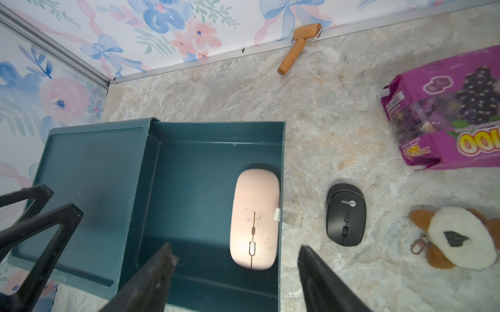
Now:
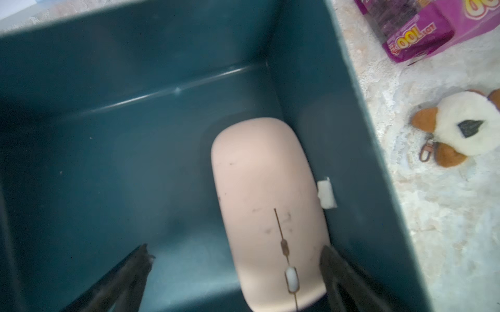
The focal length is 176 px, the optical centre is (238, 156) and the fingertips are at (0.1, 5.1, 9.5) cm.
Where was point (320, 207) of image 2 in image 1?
[274, 219]
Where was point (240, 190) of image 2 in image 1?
[243, 198]
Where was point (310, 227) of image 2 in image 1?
[268, 226]
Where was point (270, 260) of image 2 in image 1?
[245, 233]
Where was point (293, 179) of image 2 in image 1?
[268, 203]
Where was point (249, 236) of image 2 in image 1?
[239, 219]
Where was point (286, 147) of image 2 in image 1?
[271, 188]
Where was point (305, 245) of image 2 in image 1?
[263, 234]
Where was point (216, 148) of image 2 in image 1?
[240, 176]
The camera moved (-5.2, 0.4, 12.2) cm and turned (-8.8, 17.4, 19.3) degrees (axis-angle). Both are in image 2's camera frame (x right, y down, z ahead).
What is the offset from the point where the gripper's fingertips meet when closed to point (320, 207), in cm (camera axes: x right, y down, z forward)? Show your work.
Match in image 1: (274, 219)
Lens distortion: small
With the camera's turn undone = (274, 219) rotated by (8.8, -17.4, -19.3) degrees = (234, 183)
Disparity in x = 234 − 320 = -86 px
Pixels from centre = 234 − 238 = -4 px
Depth = (focal length × move right − pixels from centre × move ahead) / disparity = (176 × (-5.2) − (-4) × 12.2) / (-86) = (-915.2 − (-48.8)) / (-86) = -866.4 / (-86) = 10.1 cm
Right of the camera = (x − centre x) × depth / focal length = (320 − 238) × 10.1 / 176 = 4.7 cm
Down from the camera = (y − centre y) × depth / focal length = (207 − 156) × 10.1 / 176 = 2.9 cm
Offset = (right, down, depth) − fingertips = (4.7, 2.9, 10.1) − (0.1, 5.1, 9.5) = (4.6, -2.2, 0.6) cm
Would the fingertips close on that exact spot? no
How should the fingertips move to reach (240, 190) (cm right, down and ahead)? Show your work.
Match in image 1: (243, 198)
Lens distortion: small
With the camera's turn undone = (243, 198) rotated by (8.8, -17.4, -19.3) degrees = (199, 176)
Disparity in x = 199 − 240 = -41 px
Pixels from centre = 199 − 238 = -39 px
Depth = (focal length × move right − pixels from centre × move ahead) / disparity = (176 × (-5.2) − (-39) × 12.2) / (-41) = (-915.2 − (-475.8)) / (-41) = -439.4 / (-41) = 10.7 cm
Right of the camera = (x − centre x) × depth / focal length = (240 − 238) × 10.7 / 176 = 0.1 cm
Down from the camera = (y − centre y) × depth / focal length = (190 − 156) × 10.7 / 176 = 2.1 cm
Offset = (right, down, depth) − fingertips = (0.1, 2.1, 10.7) − (0.1, 5.1, 9.5) = (0.0, -3.0, 1.2) cm
Would the fingertips close on that exact spot? no
